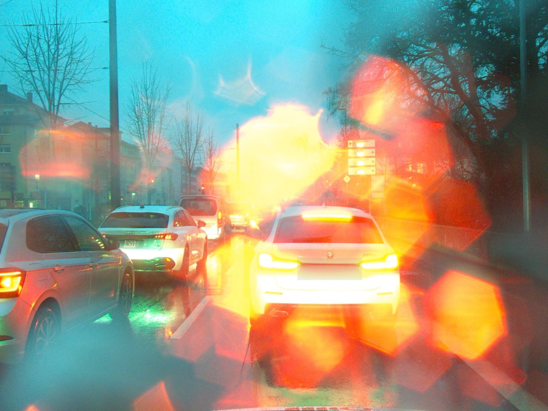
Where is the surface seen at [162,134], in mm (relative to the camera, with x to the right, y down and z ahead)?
(-4941, -2994, 24721)

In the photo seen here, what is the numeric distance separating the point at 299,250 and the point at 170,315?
17.1ft

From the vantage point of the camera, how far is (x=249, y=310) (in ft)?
19.9

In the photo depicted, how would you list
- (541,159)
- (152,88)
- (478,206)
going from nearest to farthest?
1. (541,159)
2. (478,206)
3. (152,88)

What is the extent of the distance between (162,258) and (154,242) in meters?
0.33

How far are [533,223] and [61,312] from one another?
33.8ft

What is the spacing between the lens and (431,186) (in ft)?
76.7

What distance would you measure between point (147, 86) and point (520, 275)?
17.9m

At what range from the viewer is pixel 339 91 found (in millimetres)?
35341

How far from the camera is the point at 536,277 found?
404 inches

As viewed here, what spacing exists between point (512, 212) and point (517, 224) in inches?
24.6

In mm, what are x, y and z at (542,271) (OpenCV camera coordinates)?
(4961, 1169, 10033)

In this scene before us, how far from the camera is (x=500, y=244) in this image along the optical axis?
39.4 feet

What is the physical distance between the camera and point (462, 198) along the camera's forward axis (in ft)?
61.1

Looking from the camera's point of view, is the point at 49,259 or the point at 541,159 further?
the point at 541,159

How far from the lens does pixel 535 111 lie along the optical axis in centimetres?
1398

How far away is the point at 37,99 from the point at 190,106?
2081 cm

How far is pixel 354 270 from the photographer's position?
20.1 feet

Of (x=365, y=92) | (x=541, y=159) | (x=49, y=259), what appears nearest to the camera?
(x=49, y=259)

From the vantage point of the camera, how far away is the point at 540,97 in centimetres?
1359

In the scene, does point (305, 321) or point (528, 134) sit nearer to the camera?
point (305, 321)

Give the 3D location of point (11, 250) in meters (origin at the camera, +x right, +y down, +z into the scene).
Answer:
(-2.14, 0.35, 4.63)

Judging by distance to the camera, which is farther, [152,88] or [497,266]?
[152,88]
